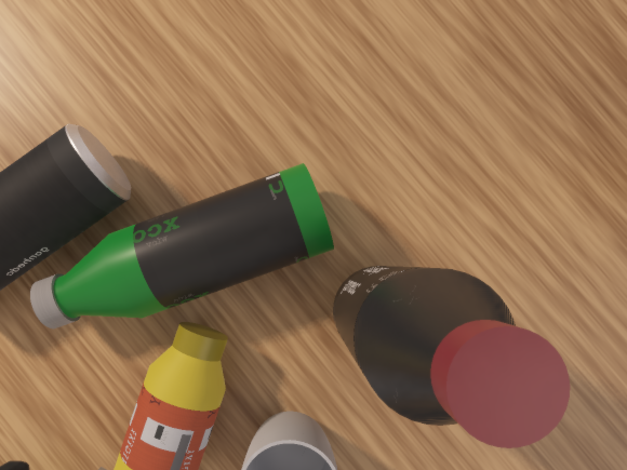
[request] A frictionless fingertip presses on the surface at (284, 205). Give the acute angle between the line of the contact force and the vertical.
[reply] Roughly 8°
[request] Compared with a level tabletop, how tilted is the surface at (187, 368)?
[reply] Roughly 29°
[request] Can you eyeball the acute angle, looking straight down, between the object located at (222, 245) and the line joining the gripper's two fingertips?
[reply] Roughly 21°
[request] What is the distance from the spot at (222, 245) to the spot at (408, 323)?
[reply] Roughly 12.1 centimetres
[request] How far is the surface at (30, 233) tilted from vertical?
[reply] Roughly 46°
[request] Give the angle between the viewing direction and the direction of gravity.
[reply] Roughly 4°
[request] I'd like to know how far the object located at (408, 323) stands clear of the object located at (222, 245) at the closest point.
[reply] Roughly 2.0 centimetres
